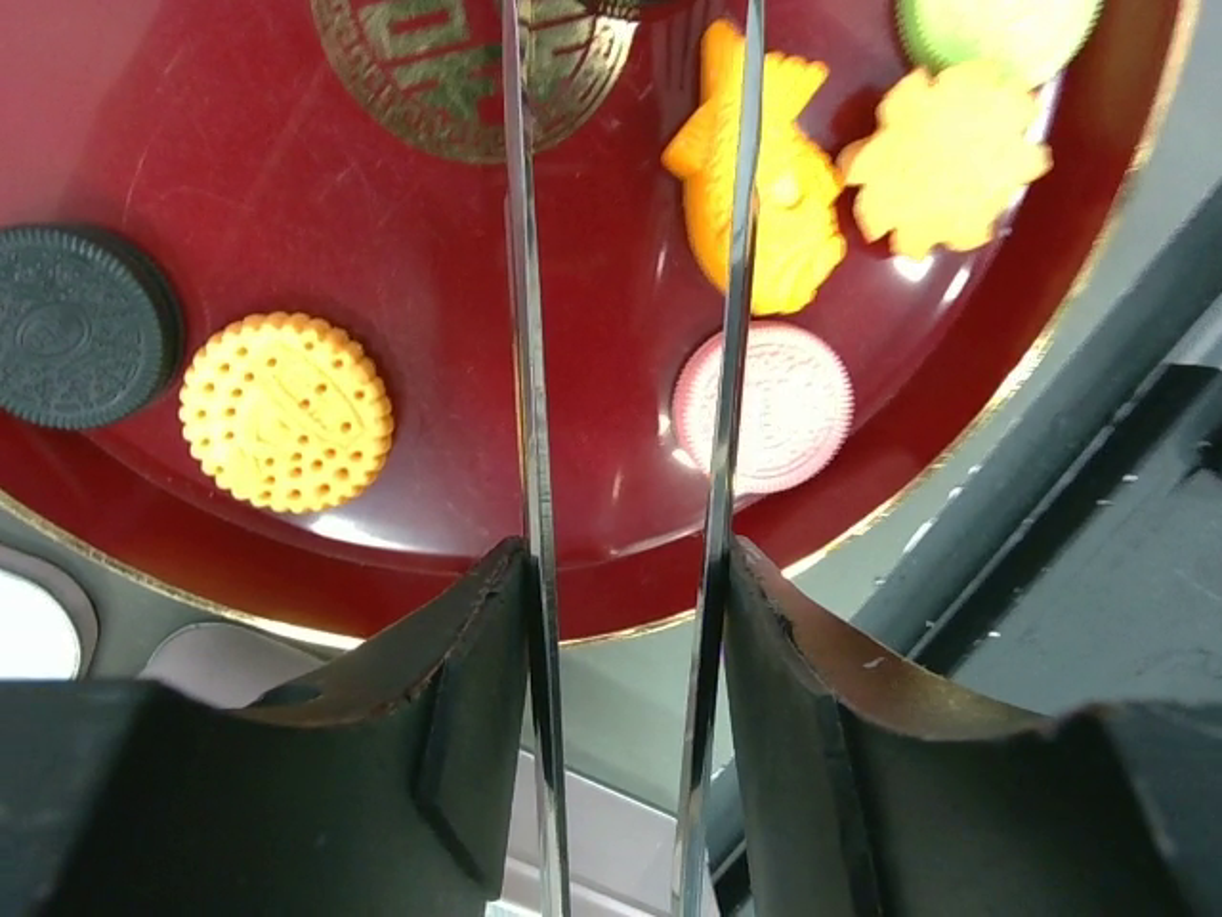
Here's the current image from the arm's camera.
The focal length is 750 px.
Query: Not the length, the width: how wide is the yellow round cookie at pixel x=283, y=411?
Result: 0.047 m
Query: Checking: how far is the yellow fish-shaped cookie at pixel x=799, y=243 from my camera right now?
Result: 0.168 m
